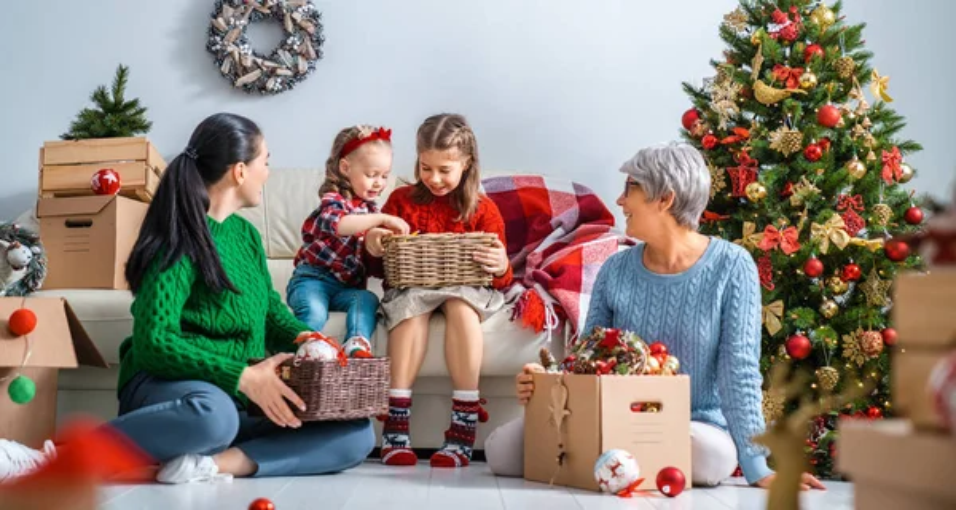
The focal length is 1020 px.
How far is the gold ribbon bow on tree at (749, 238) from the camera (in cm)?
296.7
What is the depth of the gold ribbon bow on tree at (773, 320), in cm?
290.6
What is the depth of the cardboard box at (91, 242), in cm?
313.7
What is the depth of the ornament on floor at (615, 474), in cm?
209.6
